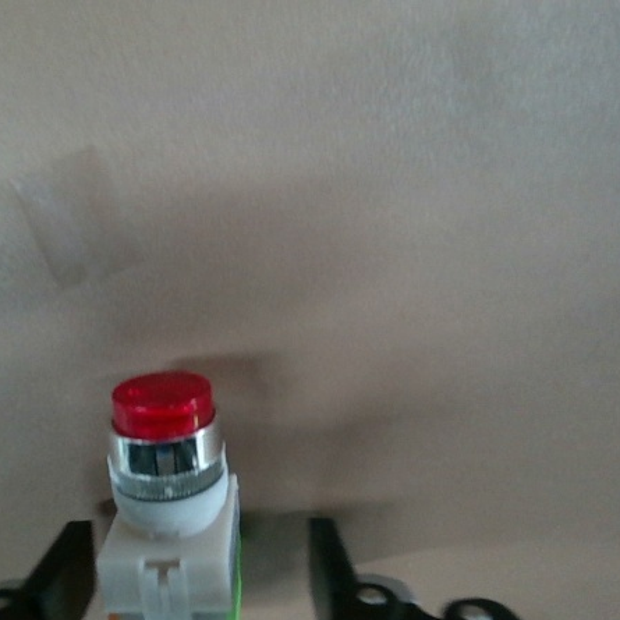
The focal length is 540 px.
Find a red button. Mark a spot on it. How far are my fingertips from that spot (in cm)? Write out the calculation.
Where the fingertips would meet: at (201, 544), depth ≈ 16.4 cm
Red button: at (165, 404), depth ≈ 11.9 cm
Ahead = object depth − fingertip depth = 11.9 − 16.4 = -4.5 cm
Right of the fingertips ≈ -0.5 cm
Down from the fingertips ≈ -4.8 cm
Straight-line distance = √(ahead² + right² + down²) = √((-4.5)² + (-0.5)² + (-4.8)²) = 6.6 cm
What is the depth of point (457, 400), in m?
0.139
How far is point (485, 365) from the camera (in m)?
0.136
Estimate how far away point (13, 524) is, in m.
0.156
